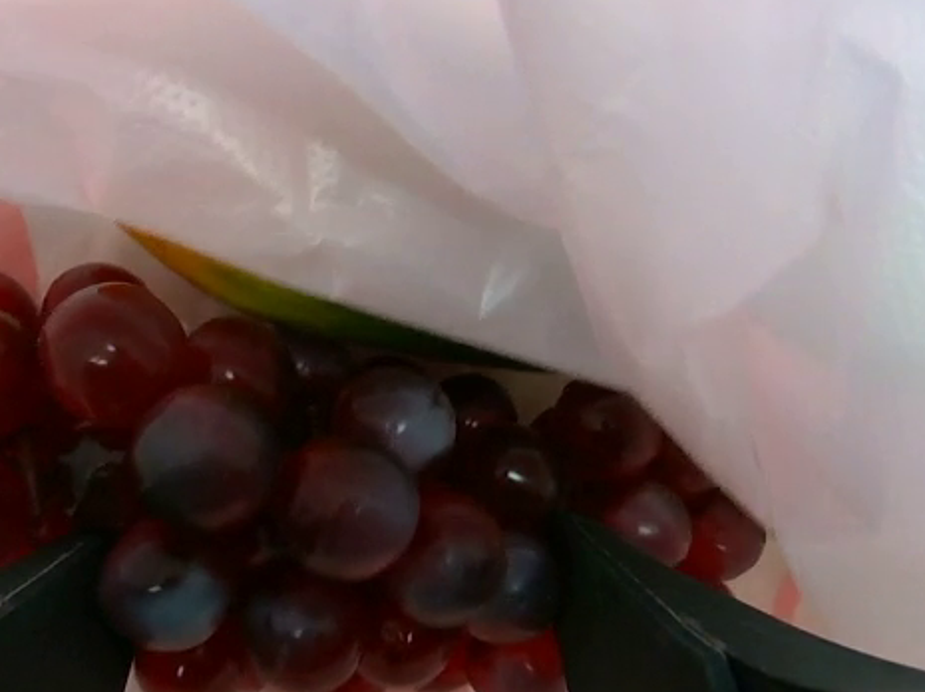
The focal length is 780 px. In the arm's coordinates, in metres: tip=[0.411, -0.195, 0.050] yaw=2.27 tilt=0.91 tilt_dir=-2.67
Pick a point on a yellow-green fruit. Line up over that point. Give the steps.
Yellow-green fruit: pixel (249, 295)
Where the gripper would land: (348, 524)
Offset right in the image ≈ -0.020 m
Offset up in the image ≈ 0.042 m
Image right, in the arm's axes = (cos(yaw), sin(yaw)) = (cos(2.27), sin(2.27)) = (-0.644, 0.765)
Image up, in the arm's axes = (-sin(yaw), cos(yaw)) = (-0.765, -0.644)
Move = offset right * image right + offset up * image up = -0.020 * (-0.644, 0.765) + 0.042 * (-0.765, -0.644) = (-0.019, -0.042) m
Target = tip + move = (0.411, -0.195) + (-0.019, -0.042) = (0.392, -0.237) m
Length of the move = sqrt((-0.019)^2 + (-0.042)^2) = 0.046 m
Already lined up (within 0.02 m)? 0.046 >= 0.02, so no
